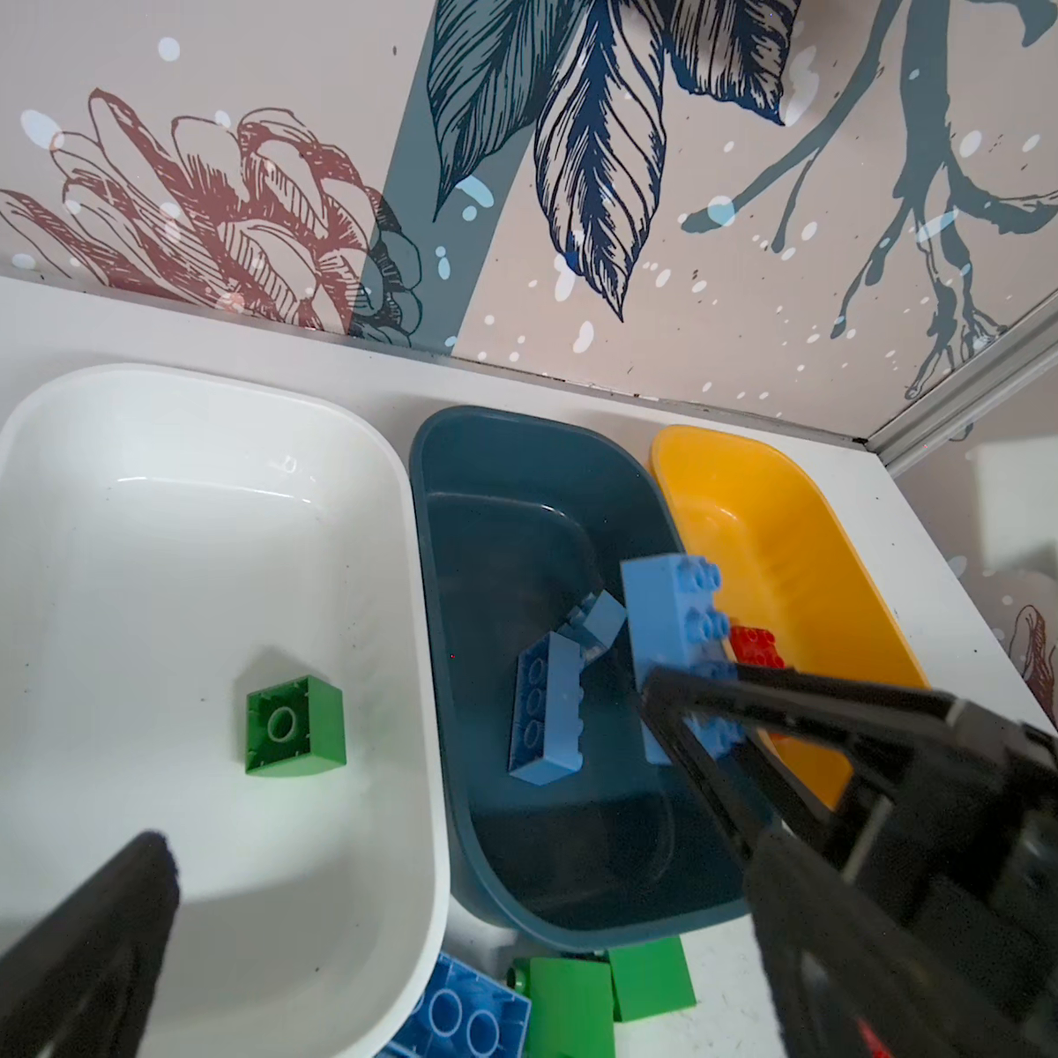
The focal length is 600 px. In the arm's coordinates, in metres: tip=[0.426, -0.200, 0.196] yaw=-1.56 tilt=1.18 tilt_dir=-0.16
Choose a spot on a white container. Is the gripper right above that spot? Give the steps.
White container: pixel (128, 567)
Going straight down, the gripper lands at: (267, 960)
Offset right in the image ≈ -0.091 m
Offset up in the image ≈ 0.139 m
Image right, in the arm's axes = (cos(yaw), sin(yaw)) = (cos(-1.56), sin(-1.56)) = (0.011, -1.000)
Image up, in the arm's axes = (-sin(yaw), cos(yaw)) = (1.000, 0.011)
Move = offset right × image right + offset up × image up = -0.091 × (0.011, -1.000) + 0.139 × (1.000, 0.011) = (0.138, 0.093) m
New position = tip + move = (0.426, -0.200) + (0.138, 0.093) = (0.564, -0.107) m
Distance to move = √(0.138² + 0.093²) = 0.166 m
Lined up (within 0.02 m)? 0.166 ≥ 0.02, so no
